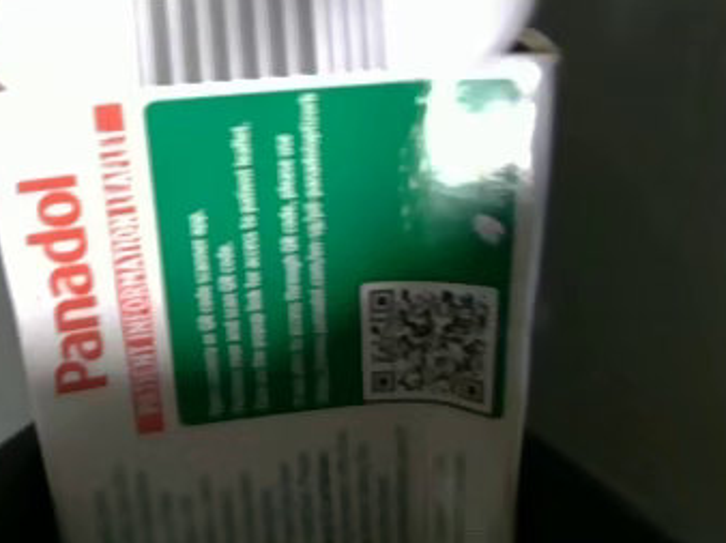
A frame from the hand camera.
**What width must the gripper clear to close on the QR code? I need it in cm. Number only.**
1.3

